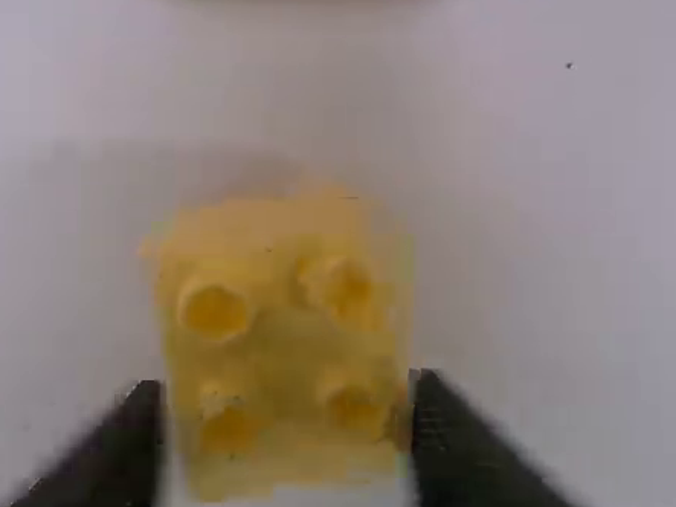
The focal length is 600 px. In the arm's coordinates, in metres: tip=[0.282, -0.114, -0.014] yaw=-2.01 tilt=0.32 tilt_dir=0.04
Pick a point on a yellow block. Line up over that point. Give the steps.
Yellow block: pixel (281, 345)
Where the gripper would land: (289, 406)
Offset right in the picture ≈ 0.001 m
Offset up in the picture ≈ 0.015 m
Picture right, in the arm's axes = (cos(yaw), sin(yaw)) = (cos(-2.01), sin(-2.01)) = (-0.425, -0.905)
Picture up, in the arm's axes = (-sin(yaw), cos(yaw)) = (0.905, -0.425)
Move = offset right × picture right + offset up × picture up = 0.001 × (-0.425, -0.905) + 0.015 × (0.905, -0.425) = (0.013, -0.007) m
Goal = tip + move = (0.282, -0.114) + (0.013, -0.007) = (0.295, -0.121) m
Length of the move = √(0.013² + (-0.007)²) = 0.015 m
Lined up to begin with (within 0.02 m)? 0.015 < 0.02, so yes
